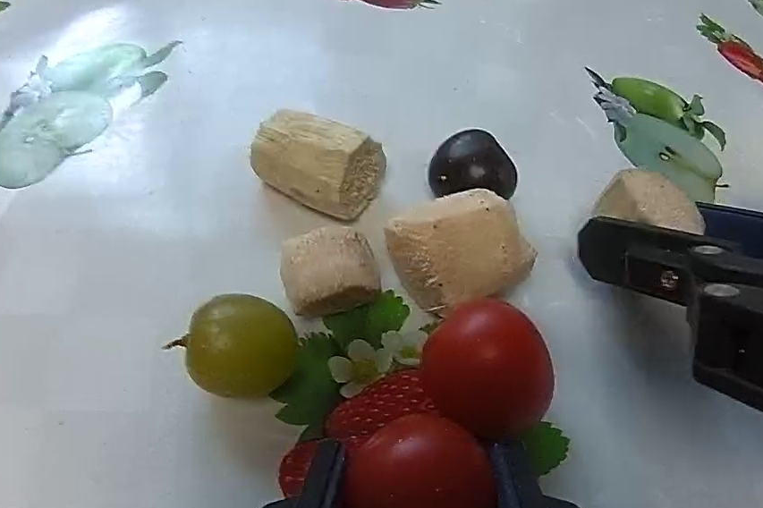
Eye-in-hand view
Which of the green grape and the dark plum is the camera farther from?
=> The dark plum.
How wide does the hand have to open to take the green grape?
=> About 0.028 m.
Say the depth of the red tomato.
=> About 0.104 m.
